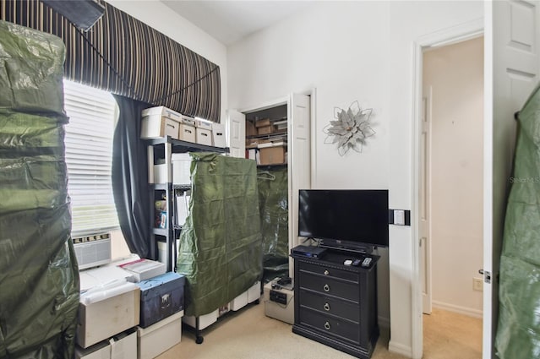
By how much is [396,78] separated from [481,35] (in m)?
0.61

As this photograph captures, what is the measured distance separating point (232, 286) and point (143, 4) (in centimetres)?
297

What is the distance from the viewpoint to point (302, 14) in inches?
115

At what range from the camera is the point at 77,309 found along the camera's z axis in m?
1.45

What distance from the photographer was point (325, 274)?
6.96 feet

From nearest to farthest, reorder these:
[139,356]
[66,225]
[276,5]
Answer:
1. [66,225]
2. [139,356]
3. [276,5]

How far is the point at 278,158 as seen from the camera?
3.14 metres

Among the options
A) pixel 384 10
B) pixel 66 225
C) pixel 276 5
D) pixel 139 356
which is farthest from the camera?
pixel 276 5

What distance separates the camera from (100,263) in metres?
2.11

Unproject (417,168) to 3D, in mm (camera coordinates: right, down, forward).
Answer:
(1164, -87, 1945)

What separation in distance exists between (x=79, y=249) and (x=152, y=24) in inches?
90.4

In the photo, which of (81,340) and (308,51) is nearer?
(81,340)

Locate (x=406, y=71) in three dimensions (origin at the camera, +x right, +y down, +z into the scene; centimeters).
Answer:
(111, -88, 199)

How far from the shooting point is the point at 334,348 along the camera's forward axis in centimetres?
204

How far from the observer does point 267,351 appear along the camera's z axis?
79.6 inches

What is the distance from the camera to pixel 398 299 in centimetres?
200

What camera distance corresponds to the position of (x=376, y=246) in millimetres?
2155

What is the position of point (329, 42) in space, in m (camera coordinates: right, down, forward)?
(0.65, -1.51, 2.72)

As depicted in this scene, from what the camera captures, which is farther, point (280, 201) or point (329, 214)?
point (280, 201)

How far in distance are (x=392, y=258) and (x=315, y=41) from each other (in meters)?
2.41

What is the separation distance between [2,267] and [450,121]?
12.0 ft

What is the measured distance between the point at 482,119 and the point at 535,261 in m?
2.09

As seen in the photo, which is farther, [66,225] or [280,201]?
[280,201]
